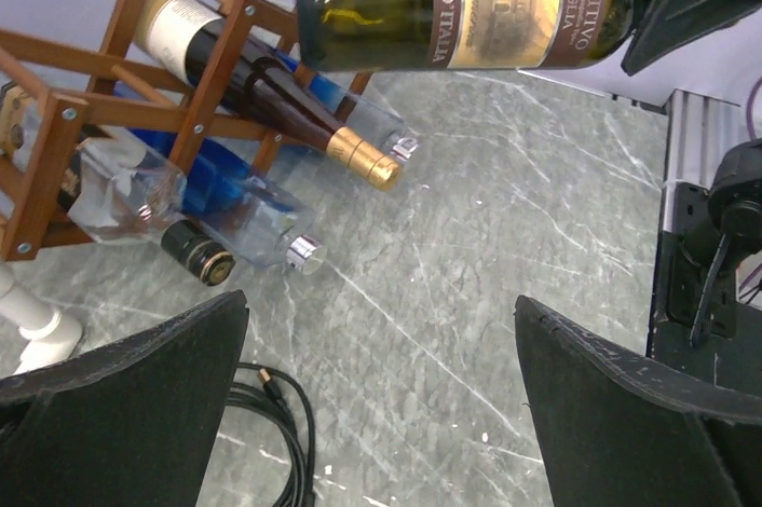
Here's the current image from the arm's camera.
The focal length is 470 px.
**Question:** Between saying the wine rack at (38, 227) is on the photo's right and saying it is on the photo's left, which is the mistake, the first or the second?
**Answer:** The first

**Question:** Which half of the picture (right or left) would you mask so that the part of the wine rack at (38, 227) disappears?
**Answer:** Left

